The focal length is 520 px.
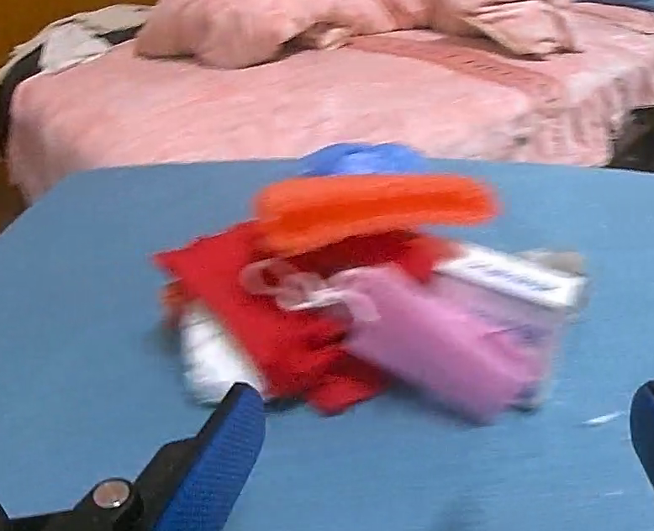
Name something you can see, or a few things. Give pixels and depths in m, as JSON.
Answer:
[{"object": "pink soft pouch", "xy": [445, 360], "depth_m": 0.199}, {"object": "crumpled red cloth", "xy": [244, 293], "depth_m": 0.216}, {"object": "blue crumpled bag", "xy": [361, 159], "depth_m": 0.350}, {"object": "blue cloth-covered table", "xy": [25, 377], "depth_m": 0.266}]

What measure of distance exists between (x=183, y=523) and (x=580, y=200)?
0.38 meters

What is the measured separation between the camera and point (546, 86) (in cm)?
84.4

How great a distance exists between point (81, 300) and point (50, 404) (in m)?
0.09

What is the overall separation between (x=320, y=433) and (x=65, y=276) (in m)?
0.24

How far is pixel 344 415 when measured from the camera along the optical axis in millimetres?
231

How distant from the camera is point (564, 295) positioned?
0.638 ft

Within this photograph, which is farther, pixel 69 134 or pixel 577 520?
pixel 69 134

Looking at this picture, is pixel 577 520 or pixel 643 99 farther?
pixel 643 99

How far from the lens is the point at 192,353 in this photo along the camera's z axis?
22.6 cm

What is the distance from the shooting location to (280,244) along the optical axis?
0.19m

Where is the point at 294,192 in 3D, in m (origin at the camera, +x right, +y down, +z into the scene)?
(-0.013, -0.028, 0.203)

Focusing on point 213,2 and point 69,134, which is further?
point 213,2

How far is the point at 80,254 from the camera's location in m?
0.37

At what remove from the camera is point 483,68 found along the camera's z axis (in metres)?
0.89

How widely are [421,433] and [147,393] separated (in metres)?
0.14

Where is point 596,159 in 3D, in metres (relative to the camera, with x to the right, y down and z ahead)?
(0.554, -0.226, 0.959)

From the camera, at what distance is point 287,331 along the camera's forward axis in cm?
21.6
